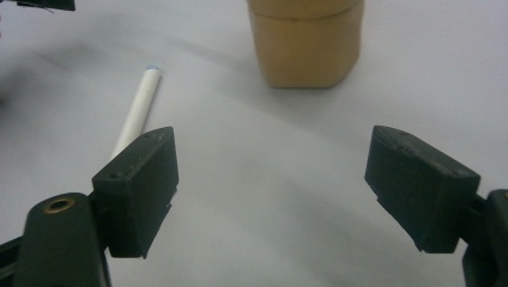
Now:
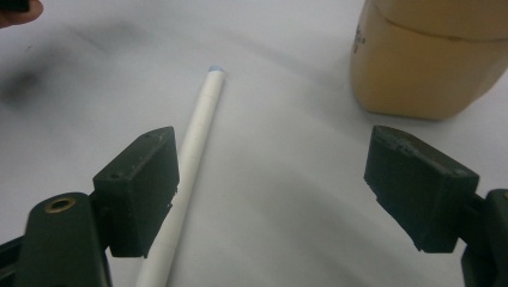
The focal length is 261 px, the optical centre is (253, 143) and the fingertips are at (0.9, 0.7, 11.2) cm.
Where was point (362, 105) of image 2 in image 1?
[269, 83]
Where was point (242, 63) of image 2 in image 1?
[175, 61]
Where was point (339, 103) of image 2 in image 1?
[252, 84]
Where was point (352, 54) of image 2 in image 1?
[254, 42]
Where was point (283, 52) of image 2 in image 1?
[208, 47]
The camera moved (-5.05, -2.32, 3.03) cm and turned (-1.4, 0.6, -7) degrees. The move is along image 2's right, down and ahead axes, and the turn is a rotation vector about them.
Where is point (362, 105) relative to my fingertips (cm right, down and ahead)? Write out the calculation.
Match in image 1: (269, 83)
Lens distortion: small
Without the rotation = (269, 83) rotated by (1.4, -0.6, 7) degrees = (274, 79)
Parallax in x = 274 - 362 = -88 px
Pixels from centre = 274 - 253 = 21 px
Depth = (focal length * move right - pixels from centre * move ahead) / parallax = (261 * (-5.05) - 21 * 3.03) / (-88) = (-1318.05 - 63.63) / (-88) = -1381.68 / (-88) = 15.7 cm
Right of the camera = (x - centre x) * depth / focal length = (362 - 253) * 15.7 / 261 = 6.6 cm
Down from the camera = (y - centre y) * depth / focal length = (105 - 143) * 15.7 / 261 = -2.3 cm
Offset = (right, down, depth) - fingertips = (6.6, -2.3, 15.7) - (0.9, 0.7, 11.2) = (5.7, -3.0, 4.5) cm
Would closing now pinch that exact spot? no
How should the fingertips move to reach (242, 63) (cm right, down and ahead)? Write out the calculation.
Match in image 1: (175, 61)
Lens distortion: small
Without the rotation = (175, 61) rotated by (1.4, -0.6, 7) degrees = (182, 44)
Parallax in x = 182 - 242 = -60 px
Pixels from centre = 182 - 253 = -71 px
Depth = (focal length * move right - pixels from centre * move ahead) / parallax = (261 * (-5.05) - (-71) * 3.03) / (-60) = (-1318.05 - (-215.13)) / (-60) = -1102.92 / (-60) = 18.4 cm
Right of the camera = (x - centre x) * depth / focal length = (242 - 253) * 18.4 / 261 = -0.8 cm
Down from the camera = (y - centre y) * depth / focal length = (63 - 143) * 18.4 / 261 = -5.6 cm
Offset = (right, down, depth) - fingertips = (-0.8, -5.6, 18.4) - (0.9, 0.7, 11.2) = (-1.7, -6.3, 7.2) cm
Would closing now pinch that exact spot? no
